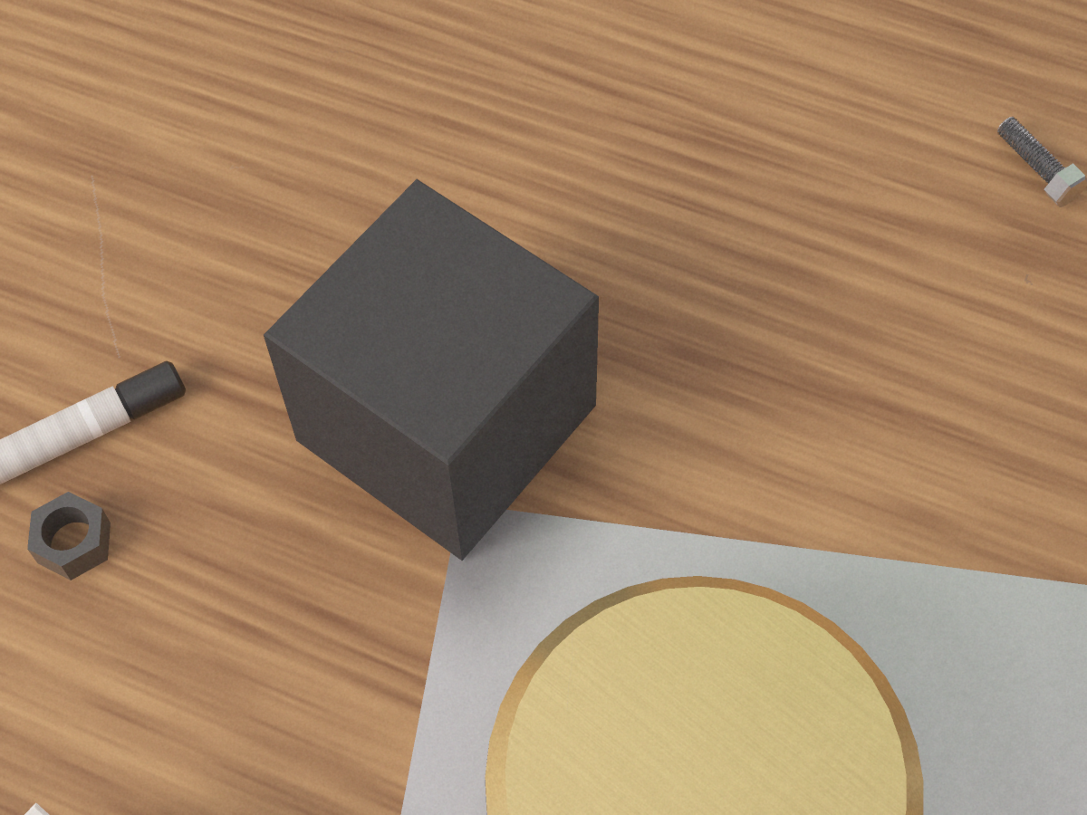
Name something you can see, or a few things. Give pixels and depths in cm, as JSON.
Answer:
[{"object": "block", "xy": [437, 366], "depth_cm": 35.5}]

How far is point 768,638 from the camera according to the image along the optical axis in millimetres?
342

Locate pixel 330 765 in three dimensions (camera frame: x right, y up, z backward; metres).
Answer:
(-0.046, -0.077, -0.368)

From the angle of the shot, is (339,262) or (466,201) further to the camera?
(466,201)

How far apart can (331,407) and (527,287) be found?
4.9 centimetres

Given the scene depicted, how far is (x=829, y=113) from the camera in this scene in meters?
0.448

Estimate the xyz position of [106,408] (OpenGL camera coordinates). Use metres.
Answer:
(-0.102, 0.000, -0.400)

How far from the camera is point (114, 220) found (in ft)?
1.429

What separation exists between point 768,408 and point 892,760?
0.341 ft

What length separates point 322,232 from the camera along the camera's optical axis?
43.3 cm

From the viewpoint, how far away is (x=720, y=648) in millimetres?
341

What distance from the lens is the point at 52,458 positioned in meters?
0.400

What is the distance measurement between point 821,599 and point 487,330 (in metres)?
0.097

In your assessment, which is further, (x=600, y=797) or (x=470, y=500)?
(x=470, y=500)

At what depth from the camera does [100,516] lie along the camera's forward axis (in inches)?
15.24

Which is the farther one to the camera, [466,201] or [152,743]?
[466,201]

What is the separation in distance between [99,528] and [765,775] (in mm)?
160

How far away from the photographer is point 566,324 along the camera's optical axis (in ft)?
1.177
